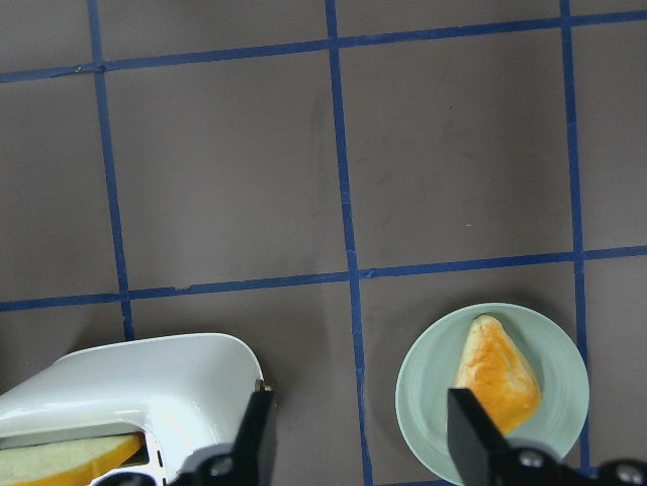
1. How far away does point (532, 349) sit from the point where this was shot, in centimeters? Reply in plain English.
The estimated depth of point (532, 349) from the camera is 50.0 centimeters.
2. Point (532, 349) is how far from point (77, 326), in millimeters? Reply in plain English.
A string stretched from point (77, 326) to point (532, 349) would measure 491 millimeters.
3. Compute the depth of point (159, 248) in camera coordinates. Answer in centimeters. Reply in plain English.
Point (159, 248) lies at roughly 49.9 centimeters from the camera.
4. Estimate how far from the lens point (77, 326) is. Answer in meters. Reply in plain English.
The z-distance from the camera to point (77, 326) is 0.505 meters.
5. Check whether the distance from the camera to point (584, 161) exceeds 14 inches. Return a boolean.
true
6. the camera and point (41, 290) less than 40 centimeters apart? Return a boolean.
false
